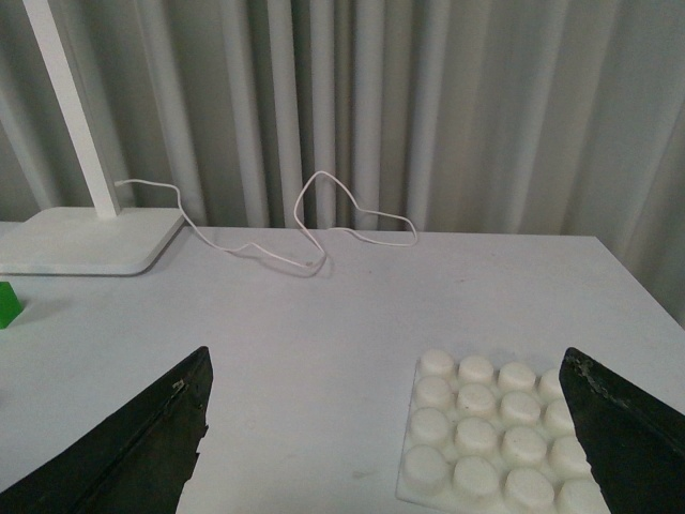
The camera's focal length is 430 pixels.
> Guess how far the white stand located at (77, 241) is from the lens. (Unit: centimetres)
52.7
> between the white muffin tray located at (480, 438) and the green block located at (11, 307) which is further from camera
green block
